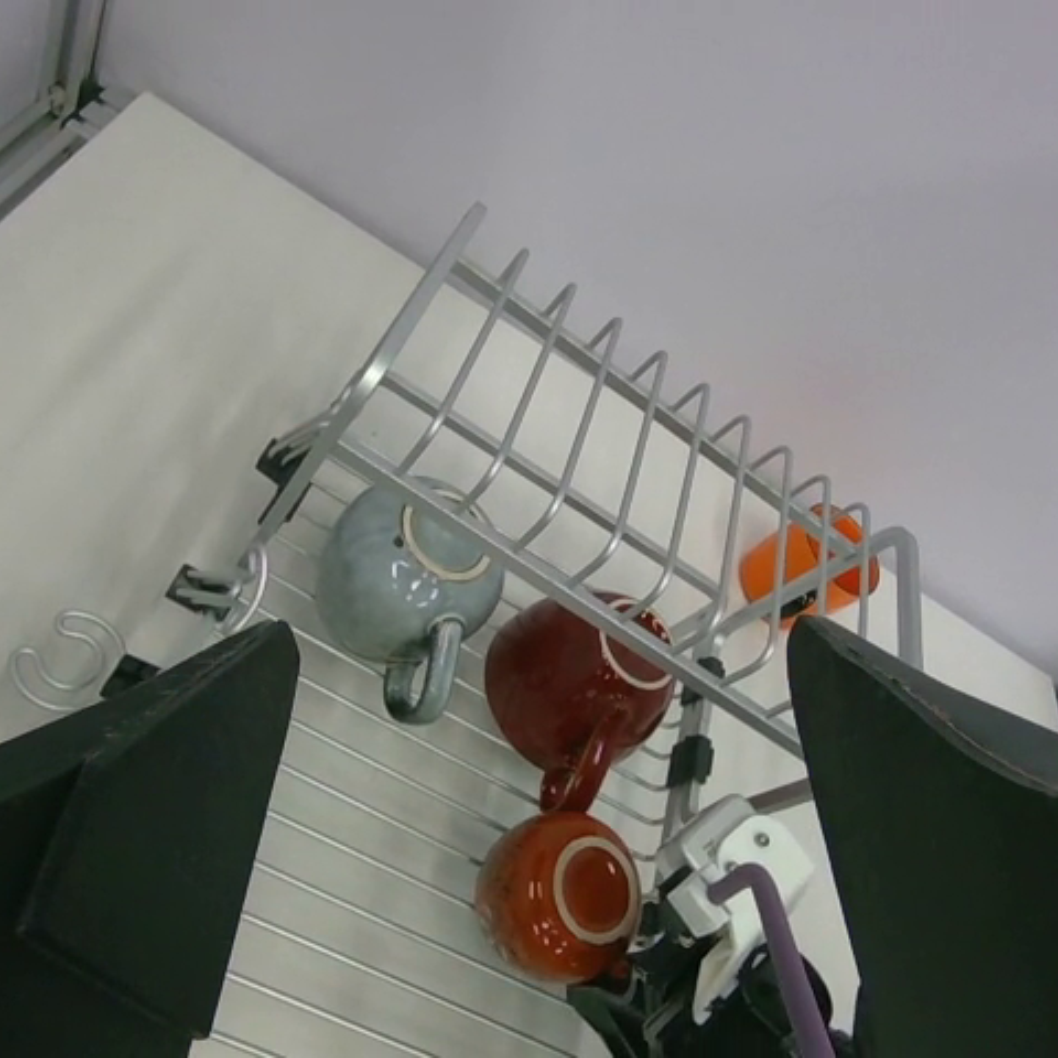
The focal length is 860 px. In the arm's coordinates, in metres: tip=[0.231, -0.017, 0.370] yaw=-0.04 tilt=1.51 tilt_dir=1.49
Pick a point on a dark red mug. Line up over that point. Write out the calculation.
Dark red mug: pixel (578, 699)
Going straight down, the gripper lands at: (133, 947)
Gap right in the image ≈ 0.182 m
Gap up in the image ≈ 0.130 m
Image right, in the arm's axes = (cos(yaw), sin(yaw)) = (cos(-0.04), sin(-0.04)) = (0.999, -0.040)
Image up, in the arm's axes = (-sin(yaw), cos(yaw)) = (0.040, 0.999)
Move = gap right × image right + gap up × image up = 0.182 × (0.999, -0.040) + 0.130 × (0.040, 0.999) = (0.187, 0.123) m
Goal = tip + move = (0.231, -0.017) + (0.187, 0.123) = (0.418, 0.106) m
Length of the move = √(0.187² + 0.123²) = 0.224 m
Lined up already (within 0.02 m)? 0.224 ≥ 0.02, so no
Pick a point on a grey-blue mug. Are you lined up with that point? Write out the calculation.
Grey-blue mug: pixel (406, 585)
Going straight down, the gripper lands at: (133, 947)
Gap right in the image ≈ 0.066 m
Gap up in the image ≈ 0.155 m
Image right, in the arm's axes = (cos(yaw), sin(yaw)) = (cos(-0.04), sin(-0.04)) = (0.999, -0.040)
Image up, in the arm's axes = (-sin(yaw), cos(yaw)) = (0.040, 0.999)
Move = gap right × image right + gap up × image up = 0.066 × (0.999, -0.040) + 0.155 × (0.040, 0.999) = (0.072, 0.152) m
Goal = tip + move = (0.231, -0.017) + (0.072, 0.152) = (0.303, 0.135) m
Length of the move = √(0.072² + 0.152²) = 0.168 m
Lined up (within 0.02 m)? 0.168 ≥ 0.02, so no
